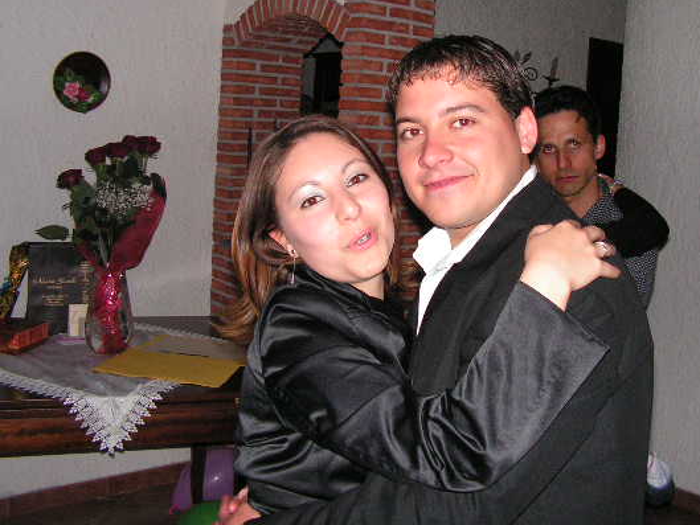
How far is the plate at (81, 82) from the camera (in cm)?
347.0
